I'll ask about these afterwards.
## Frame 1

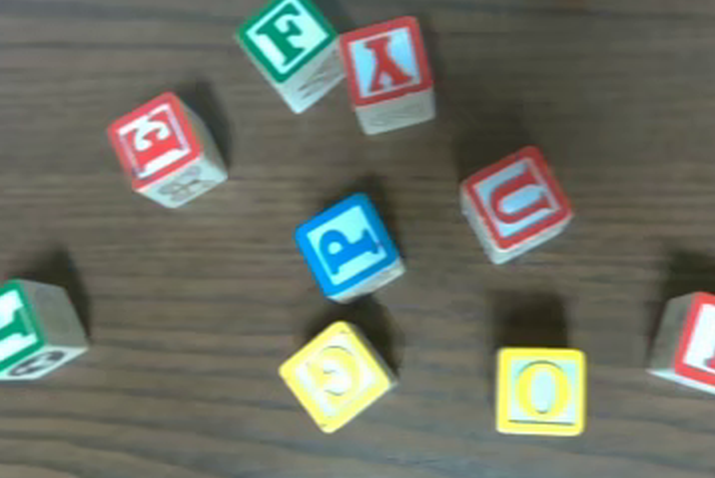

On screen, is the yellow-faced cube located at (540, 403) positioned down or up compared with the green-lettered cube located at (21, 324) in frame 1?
down
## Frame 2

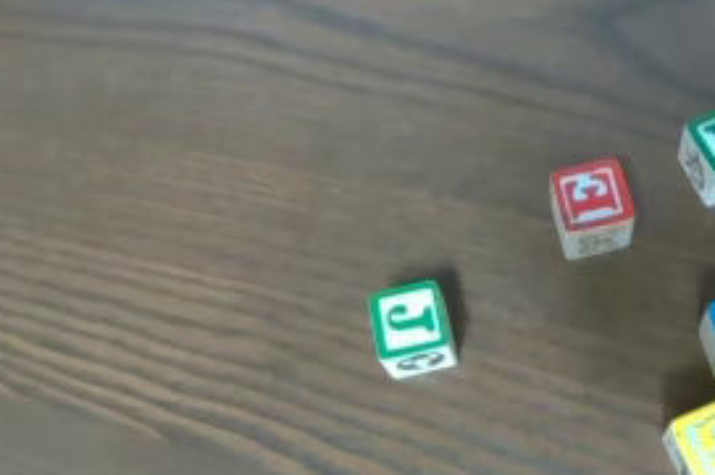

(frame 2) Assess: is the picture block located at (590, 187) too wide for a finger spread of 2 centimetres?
yes
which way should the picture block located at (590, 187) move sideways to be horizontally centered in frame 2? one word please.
left
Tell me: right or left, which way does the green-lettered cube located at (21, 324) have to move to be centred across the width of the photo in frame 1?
right
